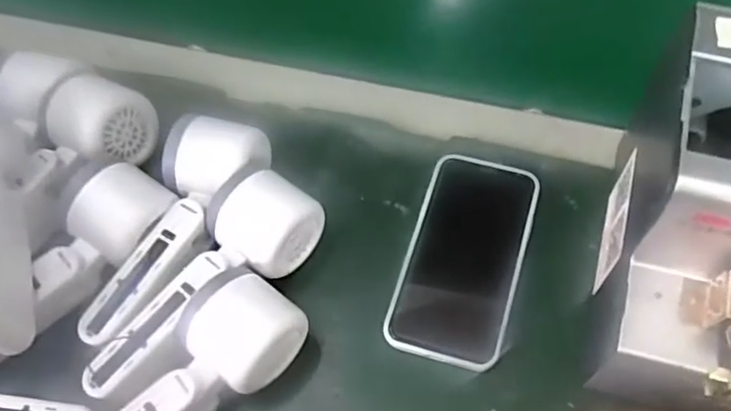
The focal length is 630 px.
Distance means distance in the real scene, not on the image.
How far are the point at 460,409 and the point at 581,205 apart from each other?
168 mm

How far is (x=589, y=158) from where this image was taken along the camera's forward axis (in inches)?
17.29

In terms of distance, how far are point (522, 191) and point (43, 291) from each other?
0.994ft

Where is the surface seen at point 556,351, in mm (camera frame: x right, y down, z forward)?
(119, 91, 378)

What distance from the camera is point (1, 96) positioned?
444mm

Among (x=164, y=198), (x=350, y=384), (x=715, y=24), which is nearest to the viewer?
(x=715, y=24)

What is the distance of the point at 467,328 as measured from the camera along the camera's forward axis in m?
0.384

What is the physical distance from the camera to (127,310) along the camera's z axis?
1.219ft

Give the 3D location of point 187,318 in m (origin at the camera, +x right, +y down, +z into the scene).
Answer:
(-0.101, 0.064, 0.361)

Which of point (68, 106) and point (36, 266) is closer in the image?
point (36, 266)

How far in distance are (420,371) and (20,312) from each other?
225mm

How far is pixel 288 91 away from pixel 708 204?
322mm

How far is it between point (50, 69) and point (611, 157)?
0.413 meters

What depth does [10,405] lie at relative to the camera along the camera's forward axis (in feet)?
1.131

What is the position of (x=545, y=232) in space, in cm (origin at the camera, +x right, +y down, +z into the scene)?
(12.3, 1.9, 41.7)

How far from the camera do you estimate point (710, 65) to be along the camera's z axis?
30.7 cm

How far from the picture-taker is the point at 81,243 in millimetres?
393

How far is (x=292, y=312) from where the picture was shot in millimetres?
366

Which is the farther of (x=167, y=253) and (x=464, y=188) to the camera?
(x=464, y=188)

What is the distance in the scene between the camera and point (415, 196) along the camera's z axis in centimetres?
44.1

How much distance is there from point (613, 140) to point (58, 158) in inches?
14.80

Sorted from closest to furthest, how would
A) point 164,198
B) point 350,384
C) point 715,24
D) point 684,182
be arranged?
point 684,182 → point 715,24 → point 350,384 → point 164,198
